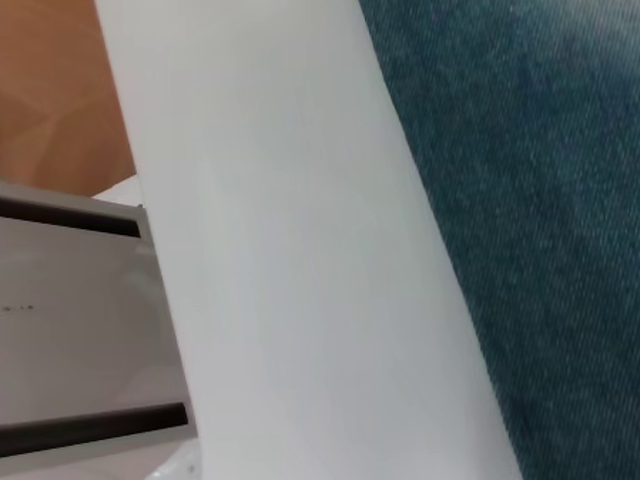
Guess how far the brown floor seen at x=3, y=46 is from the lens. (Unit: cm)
136.0 centimeters.

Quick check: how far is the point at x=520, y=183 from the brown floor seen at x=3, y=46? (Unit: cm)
128.3 centimeters.

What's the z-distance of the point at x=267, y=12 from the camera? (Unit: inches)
10.5 inches.

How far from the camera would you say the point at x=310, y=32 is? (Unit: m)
0.260 meters.

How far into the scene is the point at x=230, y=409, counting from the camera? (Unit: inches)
10.3 inches.

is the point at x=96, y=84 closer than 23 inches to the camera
Nope.

